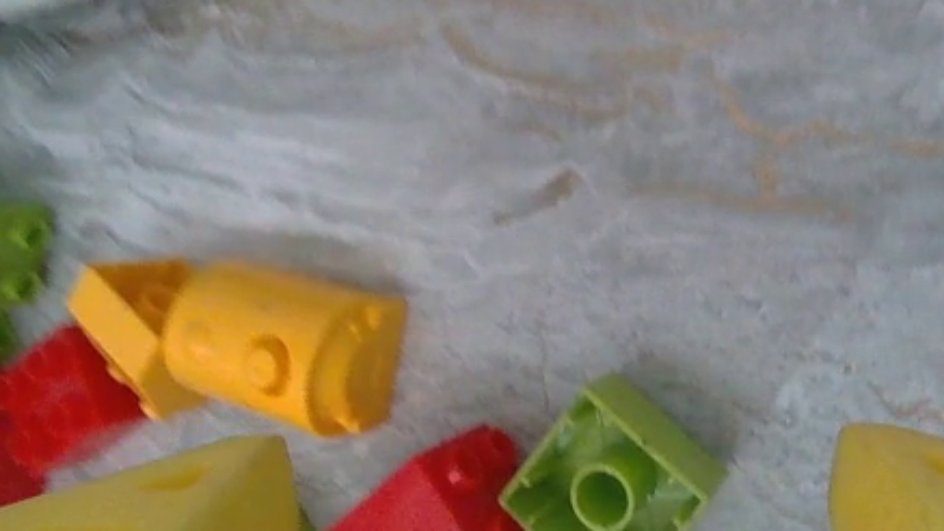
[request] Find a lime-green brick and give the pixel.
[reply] 612,488
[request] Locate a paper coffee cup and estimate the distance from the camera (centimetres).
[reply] No paper coffee cup visible
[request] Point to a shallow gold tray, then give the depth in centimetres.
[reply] Shallow gold tray not found
